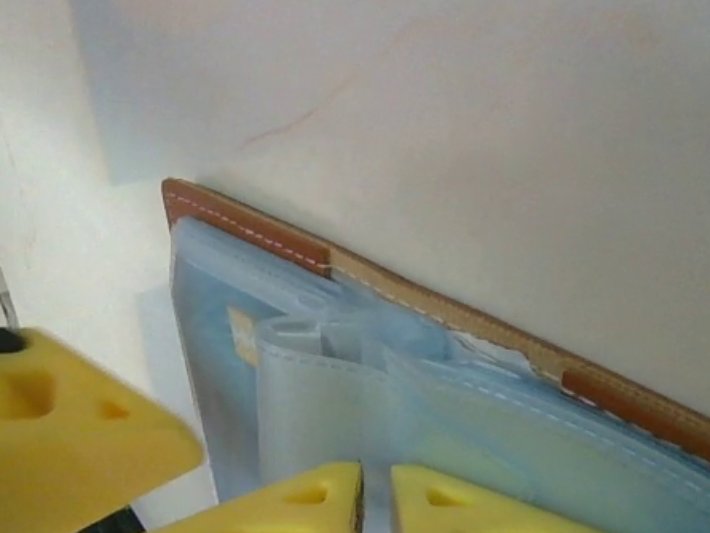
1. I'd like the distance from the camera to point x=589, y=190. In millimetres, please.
Maybe 62 millimetres.
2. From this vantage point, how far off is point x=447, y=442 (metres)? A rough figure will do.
It's about 0.09 metres away.
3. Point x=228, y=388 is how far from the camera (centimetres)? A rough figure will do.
The depth is 14 centimetres.
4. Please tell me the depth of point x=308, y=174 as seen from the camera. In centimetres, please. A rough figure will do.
Point x=308, y=174 sits about 10 centimetres away.
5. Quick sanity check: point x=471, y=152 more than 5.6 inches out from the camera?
no
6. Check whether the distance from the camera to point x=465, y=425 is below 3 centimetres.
no
